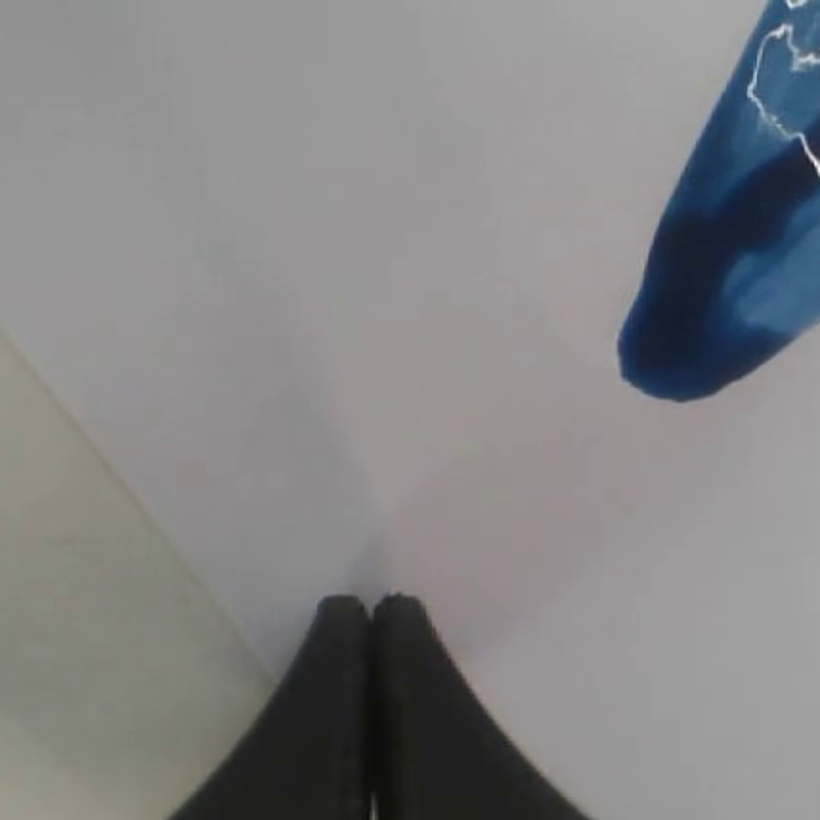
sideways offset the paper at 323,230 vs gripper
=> left: 0.6 centimetres
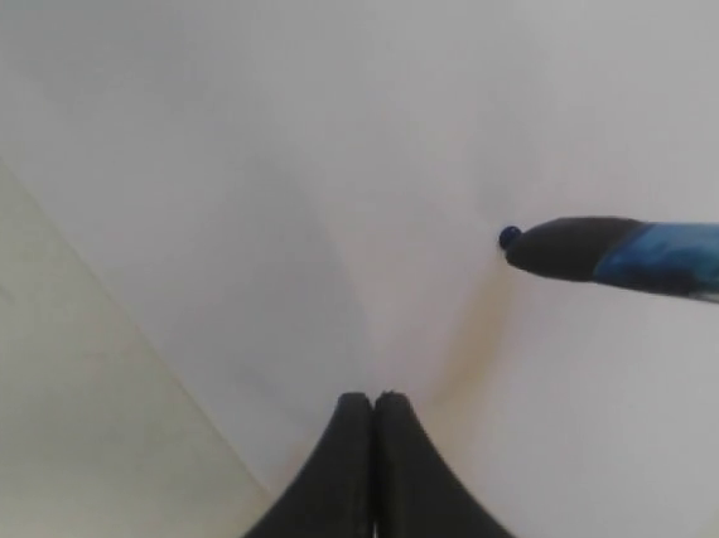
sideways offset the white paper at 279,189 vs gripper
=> left: 1.8 centimetres
